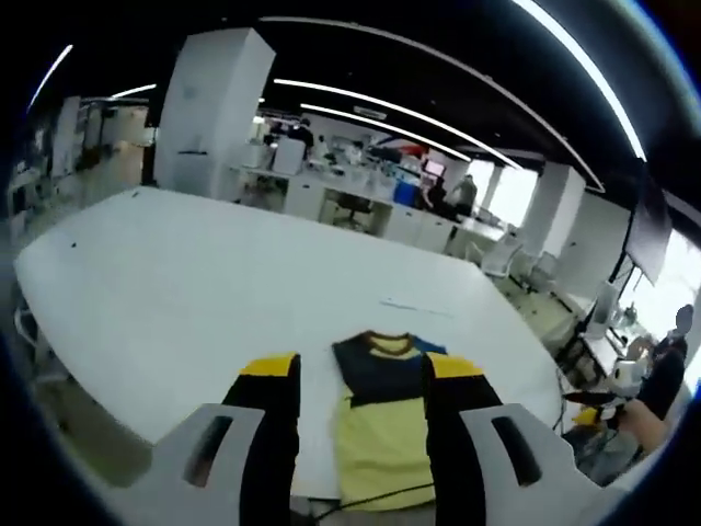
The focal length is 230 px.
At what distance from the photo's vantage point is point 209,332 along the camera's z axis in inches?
16.57

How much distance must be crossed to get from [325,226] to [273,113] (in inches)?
250.25

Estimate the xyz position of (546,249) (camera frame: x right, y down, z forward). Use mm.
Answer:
(3482, -155, 3317)

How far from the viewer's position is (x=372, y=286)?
32.21 inches

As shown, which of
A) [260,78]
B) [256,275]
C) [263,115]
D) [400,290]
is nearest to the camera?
[256,275]

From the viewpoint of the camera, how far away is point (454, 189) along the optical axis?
190.29 inches

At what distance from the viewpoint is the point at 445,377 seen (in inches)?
3.19

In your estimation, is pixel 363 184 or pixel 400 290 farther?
pixel 363 184

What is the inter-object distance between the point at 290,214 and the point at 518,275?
11.588 ft

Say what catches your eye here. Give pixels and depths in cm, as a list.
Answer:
- garment (381, 433): 33.5 cm

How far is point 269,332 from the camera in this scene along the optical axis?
49.2 cm

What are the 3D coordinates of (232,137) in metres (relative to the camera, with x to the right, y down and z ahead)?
(-1.598, -1.508, 2.317)

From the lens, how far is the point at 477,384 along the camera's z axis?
7.4 cm

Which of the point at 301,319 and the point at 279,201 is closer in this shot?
the point at 301,319

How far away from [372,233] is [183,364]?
3027 millimetres

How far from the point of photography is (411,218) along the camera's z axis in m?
2.610

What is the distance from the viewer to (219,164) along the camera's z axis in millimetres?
2239

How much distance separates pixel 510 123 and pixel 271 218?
14.703ft
